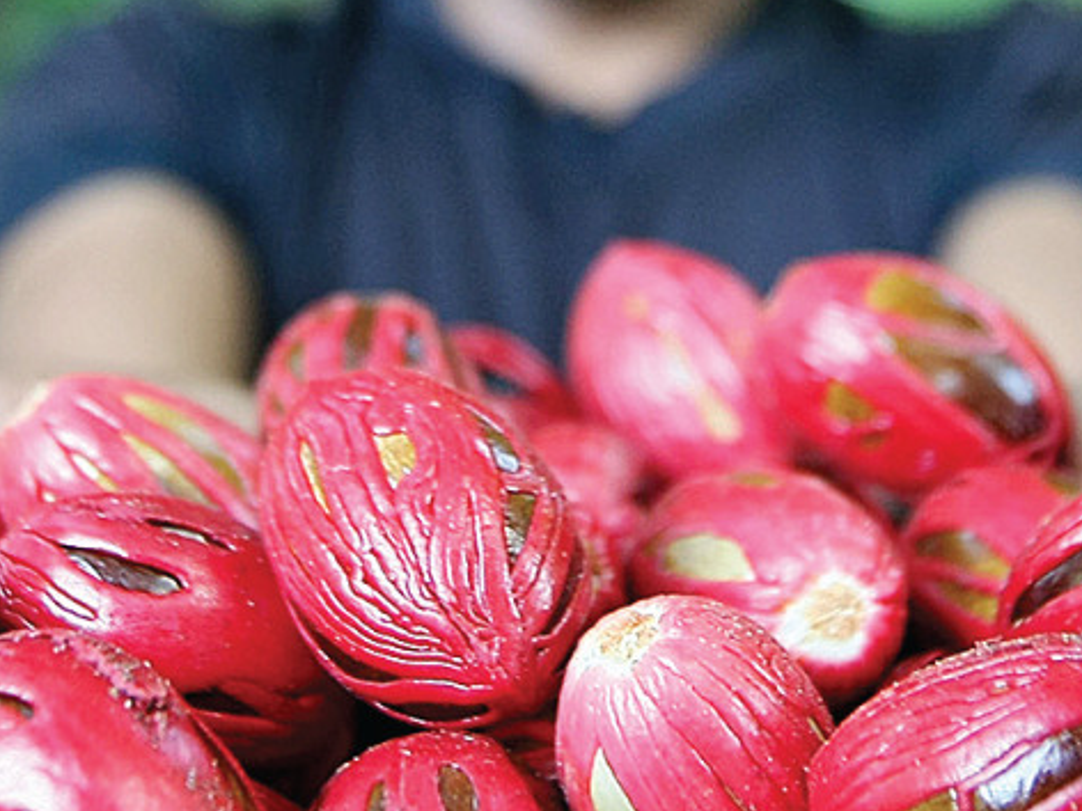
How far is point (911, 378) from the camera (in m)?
0.237
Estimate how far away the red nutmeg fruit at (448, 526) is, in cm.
19.3
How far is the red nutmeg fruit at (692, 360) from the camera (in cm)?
25.3
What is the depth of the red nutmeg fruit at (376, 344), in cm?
23.8
